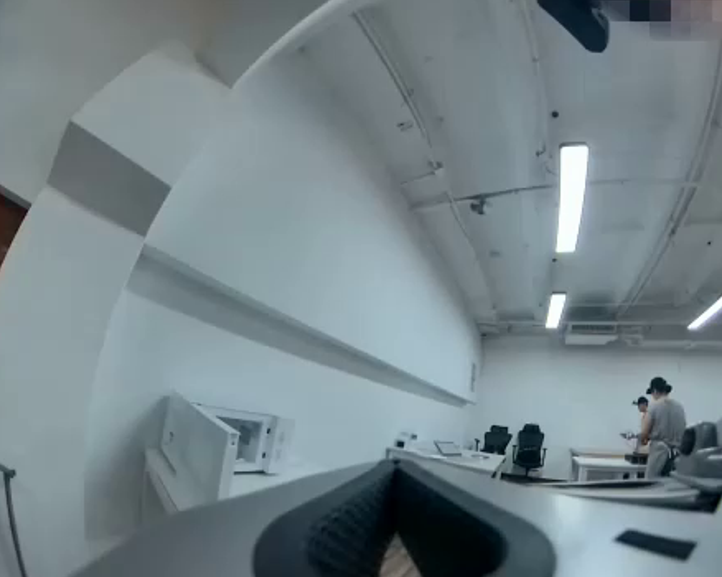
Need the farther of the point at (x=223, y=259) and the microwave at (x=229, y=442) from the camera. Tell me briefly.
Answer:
The point at (x=223, y=259) is deeper.
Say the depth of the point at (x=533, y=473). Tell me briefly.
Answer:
Estimated at 299.1 centimetres.
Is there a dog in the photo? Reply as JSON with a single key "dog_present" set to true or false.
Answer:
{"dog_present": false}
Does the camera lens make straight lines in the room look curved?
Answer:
Yes, the wide-angle lens bends the lines, especially on the left side of the photo.
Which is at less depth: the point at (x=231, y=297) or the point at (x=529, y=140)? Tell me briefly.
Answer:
Pretty sure it's the point at (x=231, y=297).
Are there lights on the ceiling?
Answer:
Yes, there are bright lights on the ceiling.
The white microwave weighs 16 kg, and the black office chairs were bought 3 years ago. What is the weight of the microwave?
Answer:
16 kg
